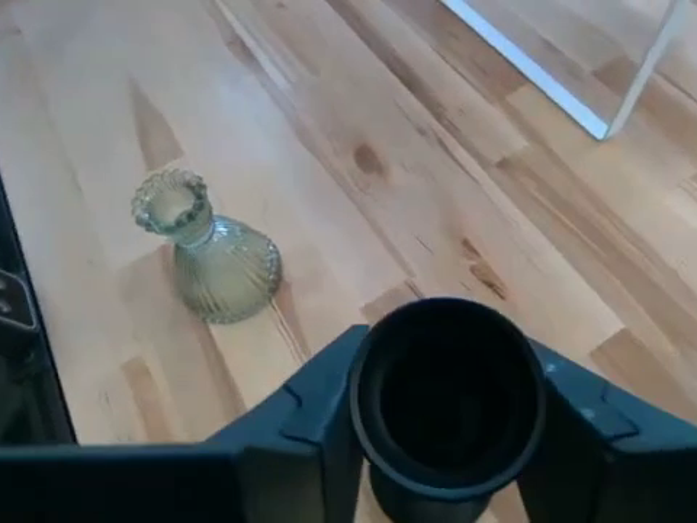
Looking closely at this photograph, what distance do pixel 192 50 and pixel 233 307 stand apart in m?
0.27

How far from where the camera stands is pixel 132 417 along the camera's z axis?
0.959 feet

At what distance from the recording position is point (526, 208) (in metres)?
0.32

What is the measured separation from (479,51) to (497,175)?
13.3cm

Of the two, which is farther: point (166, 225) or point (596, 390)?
point (166, 225)

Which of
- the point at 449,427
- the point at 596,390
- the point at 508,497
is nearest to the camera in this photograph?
the point at 596,390

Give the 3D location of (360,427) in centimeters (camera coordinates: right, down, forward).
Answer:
(0.2, 2.7, 7.7)

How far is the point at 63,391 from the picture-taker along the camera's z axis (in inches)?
12.09

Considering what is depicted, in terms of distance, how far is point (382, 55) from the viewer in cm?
41.0

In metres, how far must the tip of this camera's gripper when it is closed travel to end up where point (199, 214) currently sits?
0.18

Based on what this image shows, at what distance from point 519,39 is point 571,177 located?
0.499ft

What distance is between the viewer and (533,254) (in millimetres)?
304

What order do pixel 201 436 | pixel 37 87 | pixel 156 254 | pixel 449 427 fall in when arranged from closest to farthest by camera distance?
pixel 449 427 < pixel 201 436 < pixel 156 254 < pixel 37 87

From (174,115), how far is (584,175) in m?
0.33

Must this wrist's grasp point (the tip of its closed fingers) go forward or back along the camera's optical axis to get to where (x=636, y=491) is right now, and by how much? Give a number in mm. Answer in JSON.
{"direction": "back", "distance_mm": 58}

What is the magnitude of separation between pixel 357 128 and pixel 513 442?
32.7 cm

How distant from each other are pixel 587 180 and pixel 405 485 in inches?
12.44

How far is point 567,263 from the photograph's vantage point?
0.978 feet

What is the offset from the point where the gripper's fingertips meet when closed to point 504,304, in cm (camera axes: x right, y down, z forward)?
(8.0, 0.9, 18.4)

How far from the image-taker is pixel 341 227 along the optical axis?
0.34m

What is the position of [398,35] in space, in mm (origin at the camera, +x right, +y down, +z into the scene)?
(46, -203, 419)

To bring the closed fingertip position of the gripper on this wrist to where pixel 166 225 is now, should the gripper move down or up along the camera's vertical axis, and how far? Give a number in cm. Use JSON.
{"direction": "up", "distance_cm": 3.7}

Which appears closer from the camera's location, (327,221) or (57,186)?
(327,221)

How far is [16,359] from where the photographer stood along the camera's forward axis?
0.31 meters

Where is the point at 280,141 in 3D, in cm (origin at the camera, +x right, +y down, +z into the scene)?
(-5.2, -9.5, 37.8)

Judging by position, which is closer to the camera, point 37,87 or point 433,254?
point 433,254

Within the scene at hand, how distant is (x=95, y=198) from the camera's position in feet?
1.23
